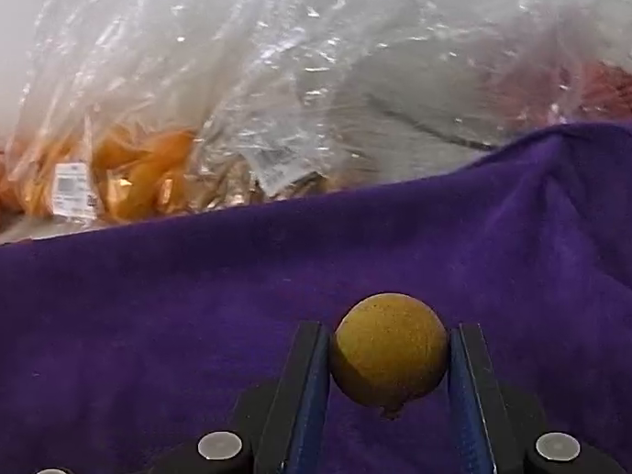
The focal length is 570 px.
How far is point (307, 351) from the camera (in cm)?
10.5
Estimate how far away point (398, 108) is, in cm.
28.8
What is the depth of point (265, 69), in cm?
29.6
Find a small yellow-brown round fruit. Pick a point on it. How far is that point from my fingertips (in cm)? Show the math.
Where the fingertips would meet: pixel (394, 352), depth ≈ 12.9 cm
Small yellow-brown round fruit: pixel (390, 361), depth ≈ 11.0 cm
Ahead = object depth − fingertip depth = 11.0 − 12.9 = -1.9 cm
Right of the fingertips ≈ -0.1 cm
Down from the fingertips ≈ -0.4 cm
Total distance = √(ahead² + right² + down²) = √((-1.9)² + (-0.1)² + (-0.4)²) = 1.9 cm
